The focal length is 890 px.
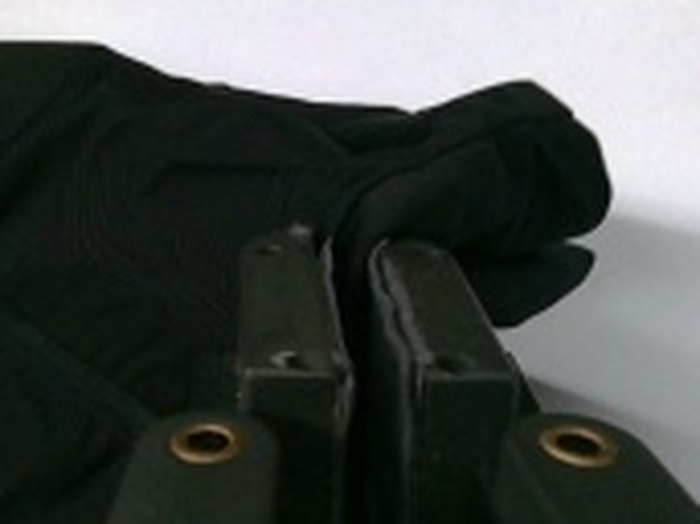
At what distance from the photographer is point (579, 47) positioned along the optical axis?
0.278 meters

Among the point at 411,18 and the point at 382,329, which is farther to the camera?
the point at 411,18

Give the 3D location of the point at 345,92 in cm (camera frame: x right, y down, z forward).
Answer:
(-0.2, -5.7, 30.1)

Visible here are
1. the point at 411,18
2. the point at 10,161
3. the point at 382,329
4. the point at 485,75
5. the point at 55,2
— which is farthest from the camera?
the point at 55,2

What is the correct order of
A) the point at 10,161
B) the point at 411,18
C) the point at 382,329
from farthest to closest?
1. the point at 411,18
2. the point at 10,161
3. the point at 382,329

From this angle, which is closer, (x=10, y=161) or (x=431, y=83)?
(x=10, y=161)

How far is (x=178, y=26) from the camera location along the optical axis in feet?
1.179

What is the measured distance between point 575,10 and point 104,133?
17.6 centimetres

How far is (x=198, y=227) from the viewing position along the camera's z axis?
0.161 m

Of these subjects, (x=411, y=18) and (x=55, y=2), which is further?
(x=55, y=2)

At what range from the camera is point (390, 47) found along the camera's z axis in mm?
308

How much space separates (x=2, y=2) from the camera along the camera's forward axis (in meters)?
0.425

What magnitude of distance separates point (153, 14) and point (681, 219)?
23.7 centimetres

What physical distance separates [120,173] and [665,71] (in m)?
0.168

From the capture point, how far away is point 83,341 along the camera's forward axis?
0.154 metres

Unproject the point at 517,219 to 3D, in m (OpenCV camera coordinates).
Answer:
(0.025, -0.007, 0.137)

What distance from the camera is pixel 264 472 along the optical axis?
6.6 centimetres

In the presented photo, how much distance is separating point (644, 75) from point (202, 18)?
0.580 feet

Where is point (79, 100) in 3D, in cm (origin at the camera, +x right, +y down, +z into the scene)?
(-5.5, -3.3, 17.6)

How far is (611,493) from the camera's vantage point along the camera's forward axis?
0.066 m

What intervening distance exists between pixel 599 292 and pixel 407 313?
15.0 cm

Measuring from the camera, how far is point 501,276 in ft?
0.489
